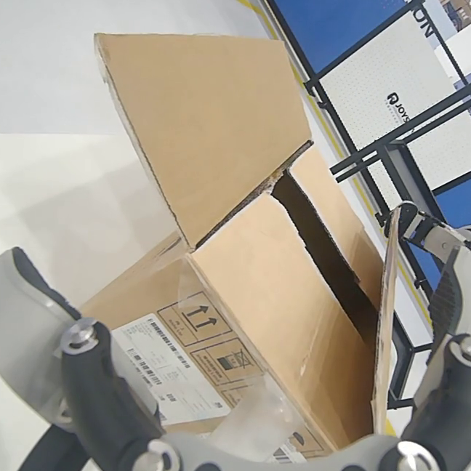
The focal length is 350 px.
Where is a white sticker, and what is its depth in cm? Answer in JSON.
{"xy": [184, 396], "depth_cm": 26.1}
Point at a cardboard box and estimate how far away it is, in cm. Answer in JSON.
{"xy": [269, 276], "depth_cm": 24.4}
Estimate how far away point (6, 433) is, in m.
0.225
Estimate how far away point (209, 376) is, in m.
0.239
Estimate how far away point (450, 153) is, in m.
2.864
